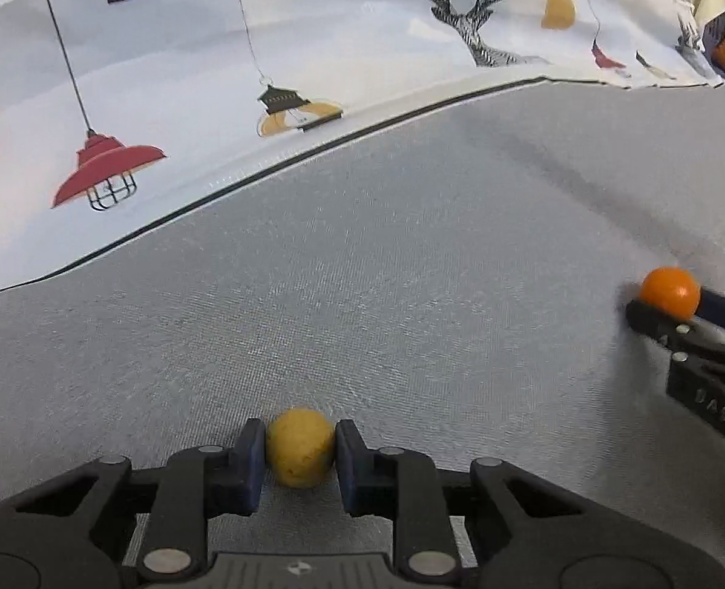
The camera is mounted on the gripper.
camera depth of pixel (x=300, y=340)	194 millimeters
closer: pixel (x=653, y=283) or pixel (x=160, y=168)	pixel (x=653, y=283)
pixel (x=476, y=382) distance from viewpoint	190 millimeters
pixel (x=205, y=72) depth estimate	290 millimeters
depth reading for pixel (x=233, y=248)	224 millimeters
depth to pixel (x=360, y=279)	218 millimeters
